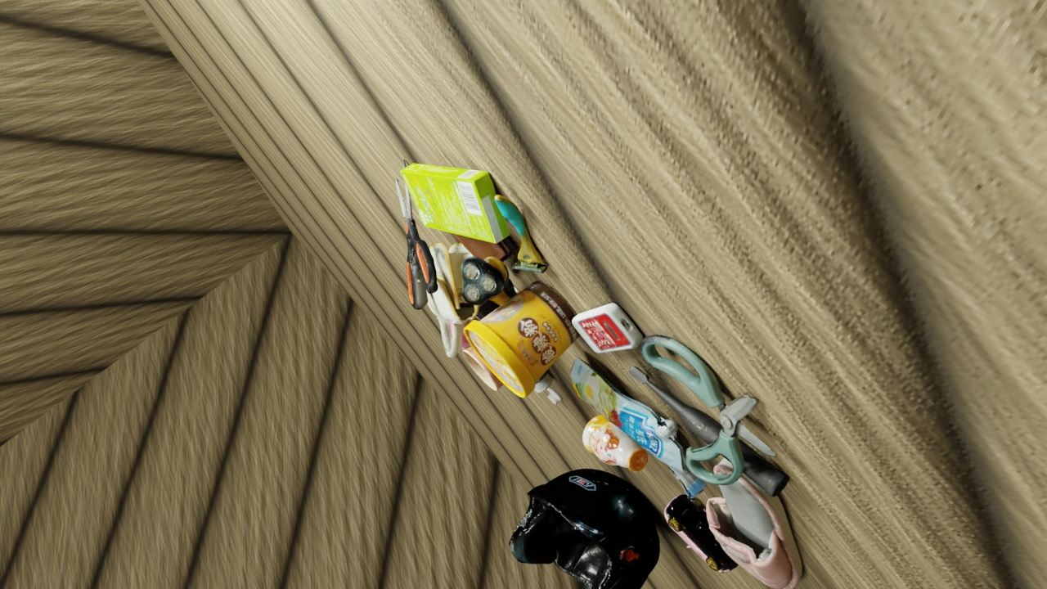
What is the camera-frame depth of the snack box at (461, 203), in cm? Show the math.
Edge pixels: (400, 170), (508, 235)
Real size across the line of sight ≈ 15.4 cm
Size in the image = √((508 − 400)² + (235 − 170)²) = 126 px
Focal length ≈ 750 px
Distance from the camera = focal length × real size / size in the image = 750 × 15.4 / 126 = 91.7 cm
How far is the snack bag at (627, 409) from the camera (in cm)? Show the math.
Edge pixels: (571, 367), (683, 454)
Real size across the line of sight ≈ 18.7 cm
Size in the image = √((683 − 571)² + (454 − 367)²) = 142 px
Distance from the camera = focal length × real size / size in the image = 750 × 18.7 / 142 = 98.8 cm
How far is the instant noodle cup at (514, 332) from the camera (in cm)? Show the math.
Edge pixels: (488, 368), (571, 308)
Real size across the line of sight ≈ 13.2 cm
Size in the image = √((571 − 488)² + (368 − 308)²) = 102 px
Distance from the camera = focal length × real size / size in the image = 750 × 13.2 / 102 = 97.1 cm
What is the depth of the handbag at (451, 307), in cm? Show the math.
Edge pixels: (451, 244), (450, 358)
Real size across the line of sight ≈ 17.3 cm
Size in the image = √((451 − 450)² + (358 − 244)²) = 114 px
Distance from the camera = focal length × real size / size in the image = 750 × 17.3 / 114 = 113.8 cm
